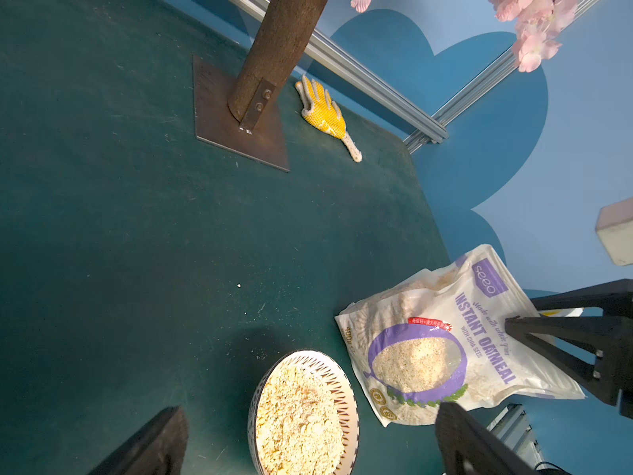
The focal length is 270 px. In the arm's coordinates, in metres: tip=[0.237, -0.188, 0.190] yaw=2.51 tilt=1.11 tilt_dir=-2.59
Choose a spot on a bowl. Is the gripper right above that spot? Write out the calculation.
Bowl: at (315, 361)
Spot straight below the gripper: (179, 414)
Offset right in the image: about 0.105 m
Offset up in the image: about 0.042 m
Image right, in the arm's axes = (cos(yaw), sin(yaw)) = (cos(2.51), sin(2.51)) = (-0.807, 0.590)
Image up, in the arm's axes = (-sin(yaw), cos(yaw)) = (-0.590, -0.807)
Move = offset right * image right + offset up * image up = 0.105 * (-0.807, 0.590) + 0.042 * (-0.590, -0.807) = (-0.110, 0.028) m
Target = tip + move = (0.237, -0.188) + (-0.110, 0.028) = (0.127, -0.160) m
Length of the move = sqrt((-0.110)^2 + 0.028^2) = 0.114 m
Lined up (within 0.02 m)? 0.114 >= 0.02, so no
